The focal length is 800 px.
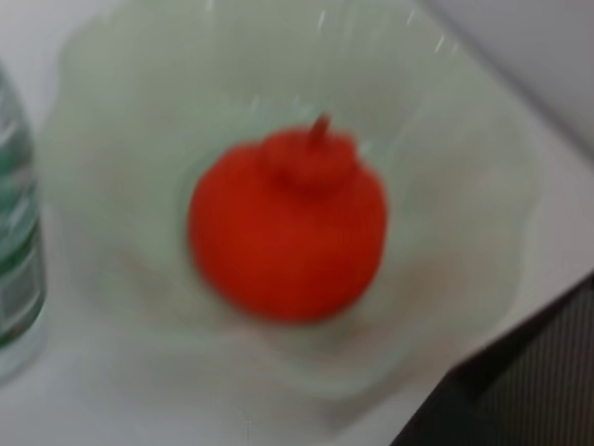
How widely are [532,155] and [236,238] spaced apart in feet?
0.459

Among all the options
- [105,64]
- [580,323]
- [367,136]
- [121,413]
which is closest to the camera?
[580,323]

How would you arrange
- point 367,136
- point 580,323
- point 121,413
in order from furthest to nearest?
point 367,136 > point 121,413 > point 580,323

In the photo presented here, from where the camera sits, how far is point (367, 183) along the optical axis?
13.35 inches

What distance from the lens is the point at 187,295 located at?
1.155ft

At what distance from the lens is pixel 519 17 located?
450mm

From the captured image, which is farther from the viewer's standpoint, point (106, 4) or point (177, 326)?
point (106, 4)

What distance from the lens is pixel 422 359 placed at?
0.362 m

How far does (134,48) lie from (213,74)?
46 mm

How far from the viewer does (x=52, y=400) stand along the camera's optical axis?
31.6 centimetres

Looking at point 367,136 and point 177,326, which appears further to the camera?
point 367,136

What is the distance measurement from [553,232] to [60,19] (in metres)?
0.286

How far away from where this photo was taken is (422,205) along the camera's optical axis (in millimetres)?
389

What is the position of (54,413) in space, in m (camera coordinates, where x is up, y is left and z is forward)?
(-0.075, 0.096, 0.312)

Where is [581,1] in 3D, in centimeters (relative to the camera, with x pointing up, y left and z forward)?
(11.1, -14.2, 41.6)

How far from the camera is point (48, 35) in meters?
0.430

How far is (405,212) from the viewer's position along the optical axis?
393 mm

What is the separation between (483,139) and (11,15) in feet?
0.845

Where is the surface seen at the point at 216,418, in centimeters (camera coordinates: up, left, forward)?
(-8.0, 3.3, 32.5)

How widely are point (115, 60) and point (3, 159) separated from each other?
0.143 m

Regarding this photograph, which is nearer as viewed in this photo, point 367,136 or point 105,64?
point 105,64

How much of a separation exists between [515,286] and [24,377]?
211 mm

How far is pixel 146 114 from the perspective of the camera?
383mm
